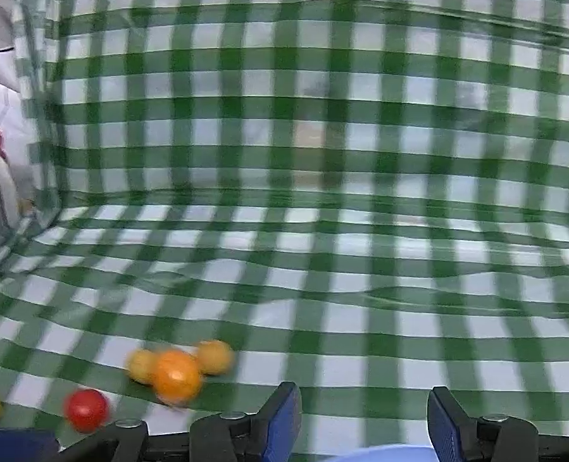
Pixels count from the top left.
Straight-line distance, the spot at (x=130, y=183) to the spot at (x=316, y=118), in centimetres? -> Around 24.7 centimeters, point to point.
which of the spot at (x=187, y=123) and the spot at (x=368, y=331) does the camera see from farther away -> The spot at (x=187, y=123), it's more distant.
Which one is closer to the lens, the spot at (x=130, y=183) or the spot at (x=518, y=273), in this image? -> The spot at (x=518, y=273) is closer.
